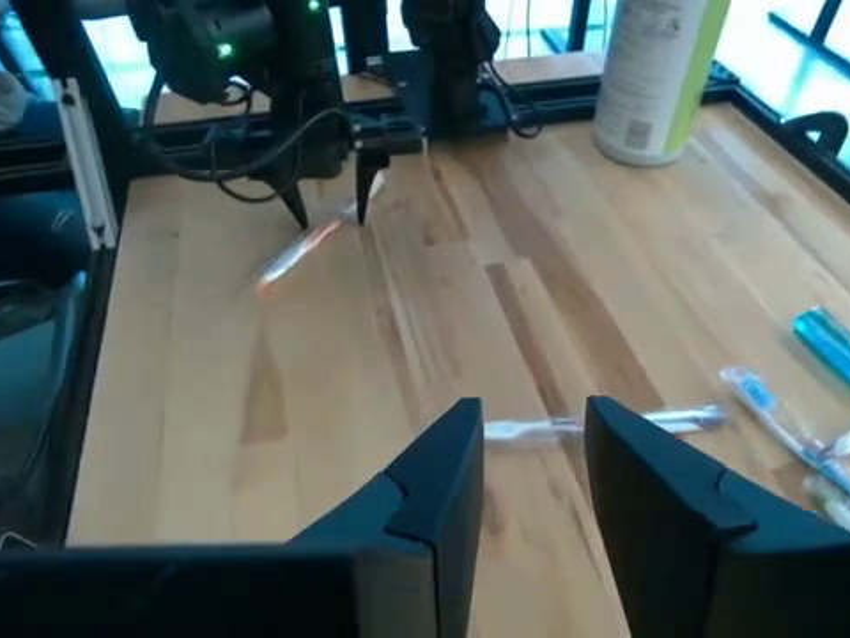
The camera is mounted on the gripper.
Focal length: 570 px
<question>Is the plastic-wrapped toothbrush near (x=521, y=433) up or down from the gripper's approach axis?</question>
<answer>down</answer>
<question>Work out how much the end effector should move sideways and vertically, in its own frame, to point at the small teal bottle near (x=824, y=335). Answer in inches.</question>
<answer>10.2 inches to the right, then 4.7 inches down</answer>
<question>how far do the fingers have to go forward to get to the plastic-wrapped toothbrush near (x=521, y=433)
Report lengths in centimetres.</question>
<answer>~25.4 centimetres</answer>
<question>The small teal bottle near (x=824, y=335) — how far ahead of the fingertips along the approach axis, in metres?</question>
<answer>~0.330 metres</answer>
